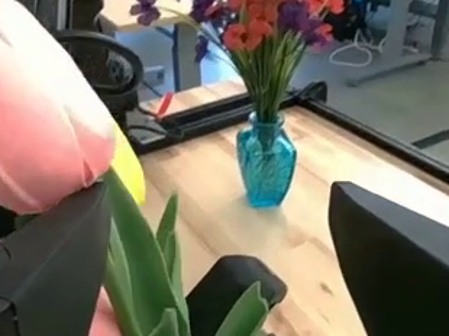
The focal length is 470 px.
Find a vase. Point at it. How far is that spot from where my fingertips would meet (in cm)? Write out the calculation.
Where the fingertips would meet: at (232, 205), depth ≈ 10.9 cm
Vase: at (265, 147), depth ≈ 60.3 cm
Forward = object depth − fingertip depth = 60.3 − 10.9 = 49.4 cm
Right of the fingertips ≈ 9.1 cm
Down from the fingertips ≈ 1.0 cm
Distance = √(forward² + right² + down²) = √(49.4² + 9.1² + 1.0²) = 50.2 cm
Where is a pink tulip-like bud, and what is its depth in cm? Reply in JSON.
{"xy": [31, 122], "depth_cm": 11.4}
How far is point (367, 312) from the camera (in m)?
0.090
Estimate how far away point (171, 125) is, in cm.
81.8
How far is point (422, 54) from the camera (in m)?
3.275
